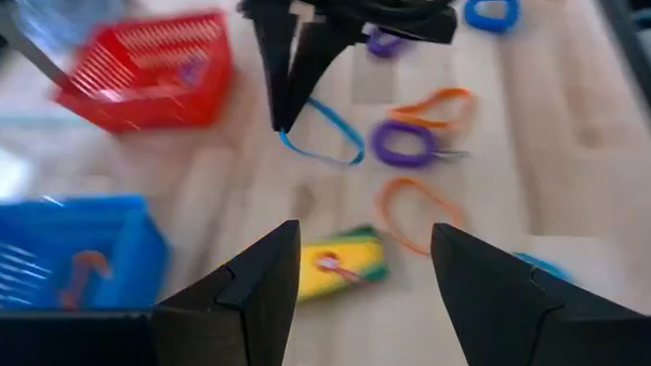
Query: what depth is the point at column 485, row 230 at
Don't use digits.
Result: Twenty-three centimetres.
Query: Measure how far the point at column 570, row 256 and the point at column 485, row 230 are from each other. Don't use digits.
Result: Five centimetres.
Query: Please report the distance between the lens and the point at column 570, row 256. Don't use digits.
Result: Twenty-one centimetres.
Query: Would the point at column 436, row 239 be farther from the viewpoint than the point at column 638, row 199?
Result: No.
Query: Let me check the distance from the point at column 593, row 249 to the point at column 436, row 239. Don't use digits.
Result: Eighteen centimetres.
